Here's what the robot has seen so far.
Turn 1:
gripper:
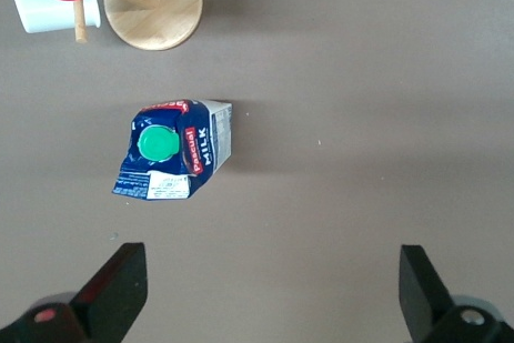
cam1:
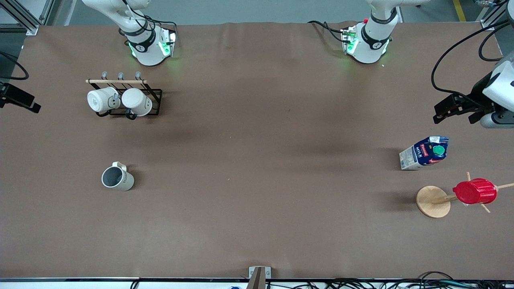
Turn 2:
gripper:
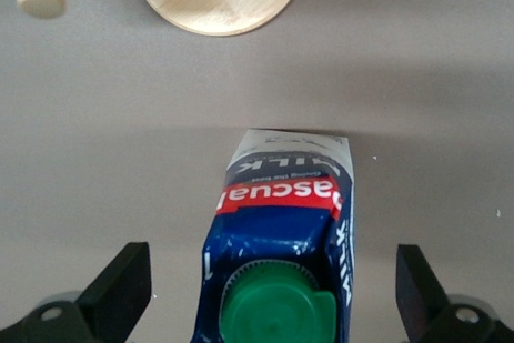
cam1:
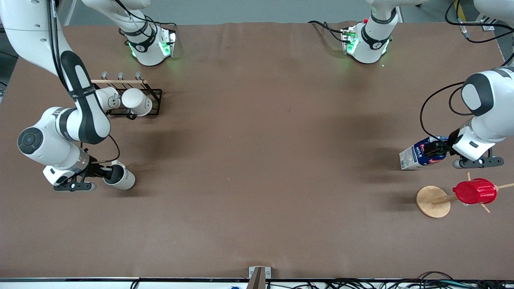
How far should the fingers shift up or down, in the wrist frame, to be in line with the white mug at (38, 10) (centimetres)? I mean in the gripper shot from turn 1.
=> 13.2 cm up.
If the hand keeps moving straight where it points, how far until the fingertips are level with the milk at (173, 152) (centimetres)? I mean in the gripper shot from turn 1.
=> 21.9 cm.
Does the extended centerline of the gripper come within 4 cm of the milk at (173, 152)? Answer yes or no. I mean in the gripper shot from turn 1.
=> No.
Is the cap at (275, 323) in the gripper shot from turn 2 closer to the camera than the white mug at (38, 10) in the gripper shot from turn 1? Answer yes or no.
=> Yes.
